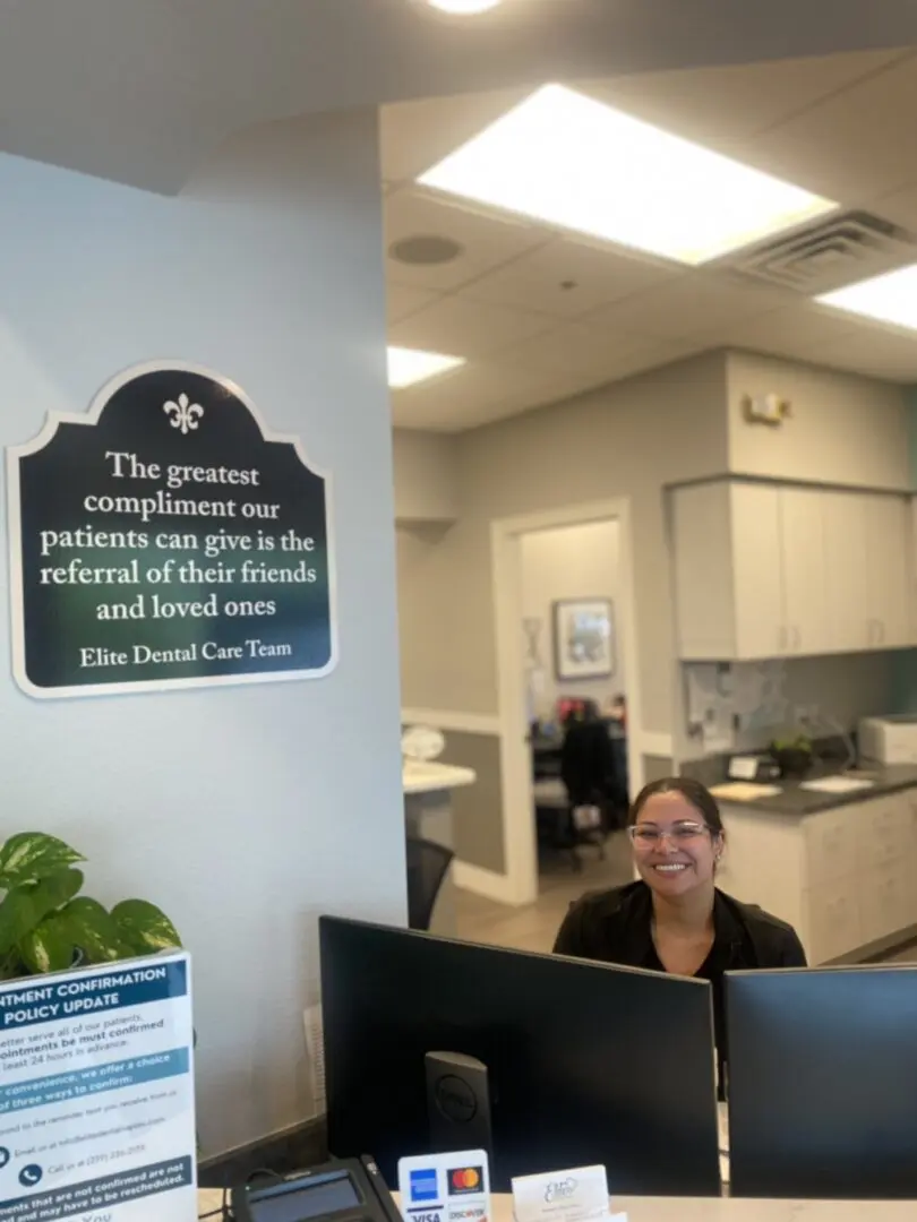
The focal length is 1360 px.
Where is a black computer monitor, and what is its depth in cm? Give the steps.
Position in the image: (532, 1052)
Endpoints: (323, 1008), (716, 1108)
Size in pixels = sqrt((716 - 323)^2 + (1108 - 1008)^2) = 406 px
True size ≈ 61.3 cm
Depth = focal length * true size / size in pixels = 1360 * 61.3 / 406 = 205.3 cm
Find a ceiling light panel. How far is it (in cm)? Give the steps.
Position in the image: (619, 180)
Endpoints: (450, 154), (824, 213)
Size in pixels = sqrt((824 - 450)^2 + (213 - 154)^2) = 379 px
True size ≈ 93.4 cm
Depth = focal length * true size / size in pixels = 1360 * 93.4 / 379 = 335.2 cm
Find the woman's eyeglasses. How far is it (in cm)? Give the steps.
Position in the image: (658, 834)
Endpoints: (630, 836), (708, 829)
Size in pixels = sqrt((708 - 630)^2 + (836 - 829)^2) = 78 px
True size ≈ 16.1 cm
Depth = focal length * true size / size in pixels = 1360 * 16.1 / 78 = 280.7 cm
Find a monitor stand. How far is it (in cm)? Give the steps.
Position in the image: (457, 1103)
Endpoints: (448, 1052), (466, 1149)
Size in pixels = sqrt((466 - 448)^2 + (1149 - 1052)^2) = 99 px
True size ≈ 15.0 cm
Depth = focal length * true size / size in pixels = 1360 * 15.0 / 99 = 206.1 cm
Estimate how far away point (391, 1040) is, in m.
2.152
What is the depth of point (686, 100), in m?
2.954
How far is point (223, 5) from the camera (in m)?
2.020
